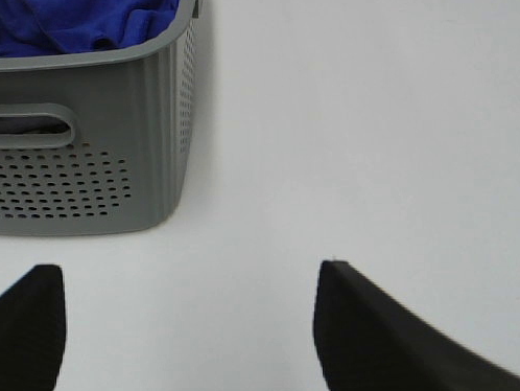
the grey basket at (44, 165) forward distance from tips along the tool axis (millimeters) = 224
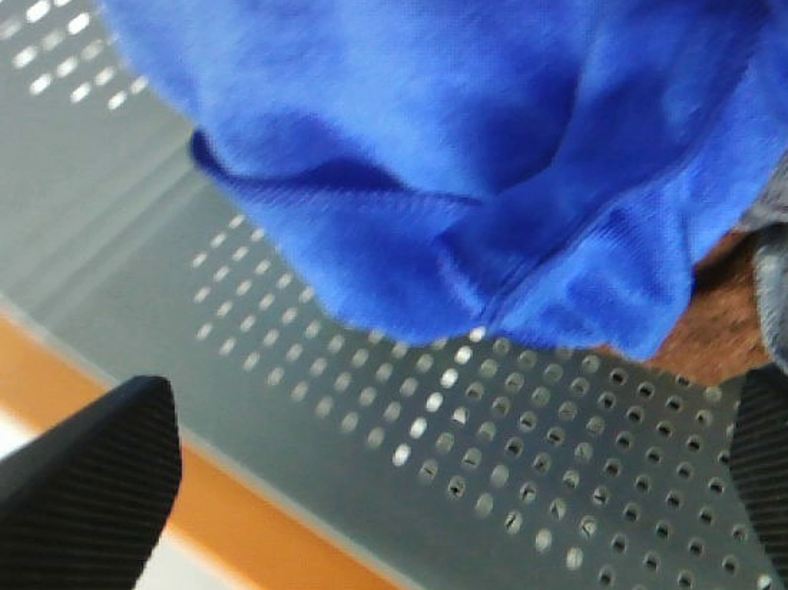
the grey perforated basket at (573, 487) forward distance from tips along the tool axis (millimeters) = 83
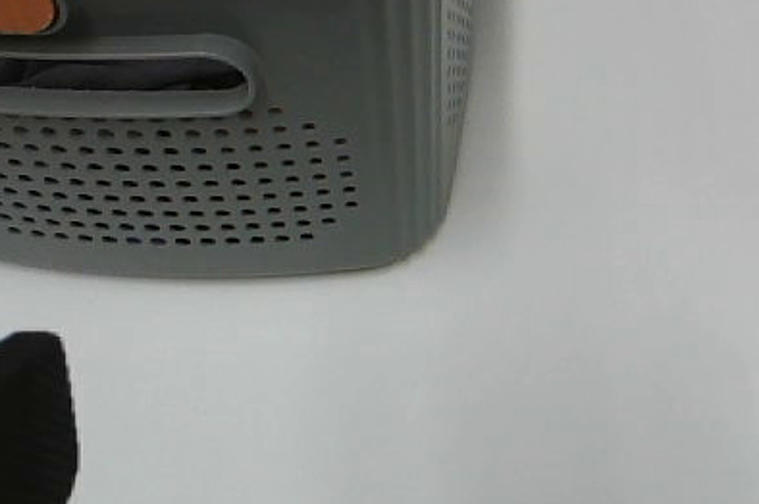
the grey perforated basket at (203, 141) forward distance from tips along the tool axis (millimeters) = 217
